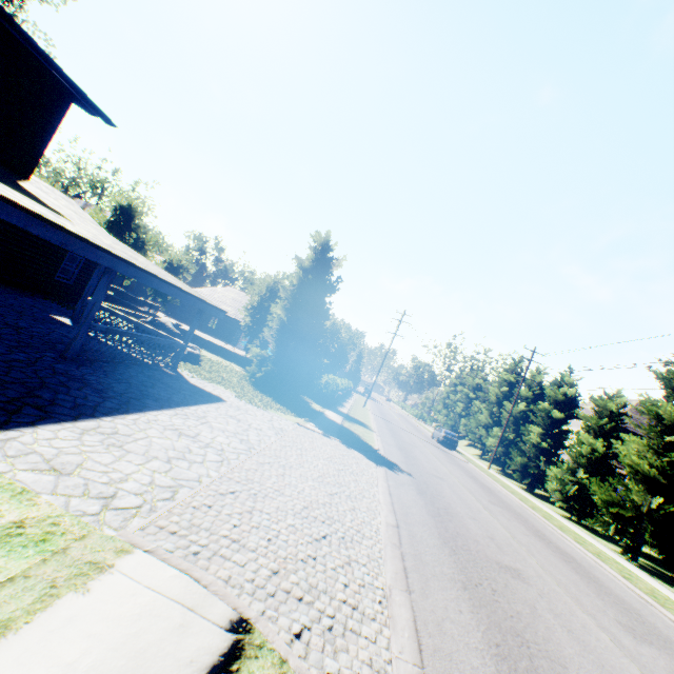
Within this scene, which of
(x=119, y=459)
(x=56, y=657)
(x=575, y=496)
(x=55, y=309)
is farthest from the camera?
(x=575, y=496)

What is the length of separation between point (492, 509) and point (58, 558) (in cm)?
1493

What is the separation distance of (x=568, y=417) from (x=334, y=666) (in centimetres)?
3120

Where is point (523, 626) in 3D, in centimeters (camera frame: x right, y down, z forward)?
(306, 473, 551)

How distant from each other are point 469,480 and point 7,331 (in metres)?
20.6

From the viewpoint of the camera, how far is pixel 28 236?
15.5m

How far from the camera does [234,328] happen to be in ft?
152

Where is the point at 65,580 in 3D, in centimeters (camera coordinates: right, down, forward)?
(-224, 201, 278)

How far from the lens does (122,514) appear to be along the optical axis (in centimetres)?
399

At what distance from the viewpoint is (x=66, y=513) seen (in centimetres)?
364

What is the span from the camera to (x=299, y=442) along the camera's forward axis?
10.7 m

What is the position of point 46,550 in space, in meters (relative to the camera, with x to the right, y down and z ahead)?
(-2.67, 1.96, 3.10)

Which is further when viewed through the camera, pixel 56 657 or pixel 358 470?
pixel 358 470

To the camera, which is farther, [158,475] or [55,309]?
[55,309]

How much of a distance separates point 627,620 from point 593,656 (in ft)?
12.5

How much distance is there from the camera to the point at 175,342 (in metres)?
12.6

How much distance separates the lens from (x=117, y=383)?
28.2 feet

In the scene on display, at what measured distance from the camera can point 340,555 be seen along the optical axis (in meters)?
5.12

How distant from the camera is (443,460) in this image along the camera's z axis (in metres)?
22.8

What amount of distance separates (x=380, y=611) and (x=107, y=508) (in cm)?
358

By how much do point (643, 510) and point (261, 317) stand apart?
2495 centimetres

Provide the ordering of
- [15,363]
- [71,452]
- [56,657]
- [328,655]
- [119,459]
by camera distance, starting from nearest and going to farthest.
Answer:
[56,657]
[328,655]
[71,452]
[119,459]
[15,363]

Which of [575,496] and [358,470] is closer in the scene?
[358,470]
